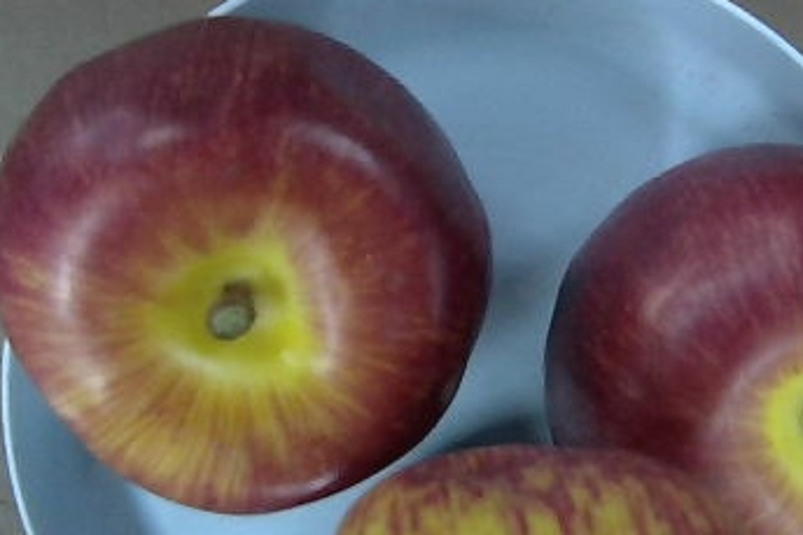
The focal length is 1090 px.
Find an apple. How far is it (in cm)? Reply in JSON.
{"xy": [239, 239], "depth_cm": 15.1}
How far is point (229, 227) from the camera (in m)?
0.150
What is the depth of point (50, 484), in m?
0.216
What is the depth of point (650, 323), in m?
0.164
